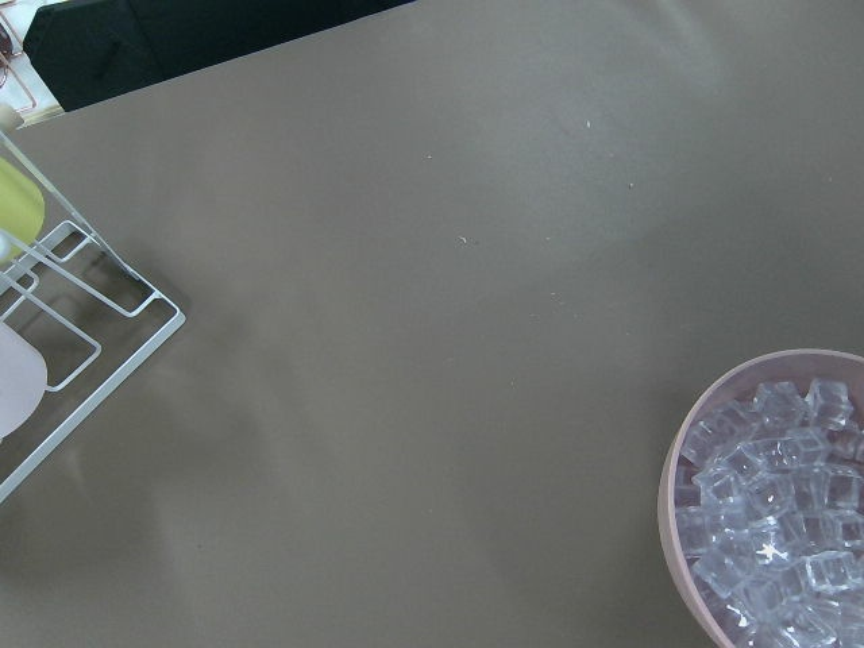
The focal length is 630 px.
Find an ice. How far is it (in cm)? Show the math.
Location: (826, 398)
Edges: (822, 425), (835, 381)
Size in pixels = sqrt((835 - 822)**2 + (425 - 381)**2) = 46 px
True size ~ 2.9 cm
Distance = focal length * true size / size in pixels = 630 * 2.9 / 46 = 39.7 cm
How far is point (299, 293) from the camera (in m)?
0.490
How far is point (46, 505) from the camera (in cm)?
42.4
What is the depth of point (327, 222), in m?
0.516
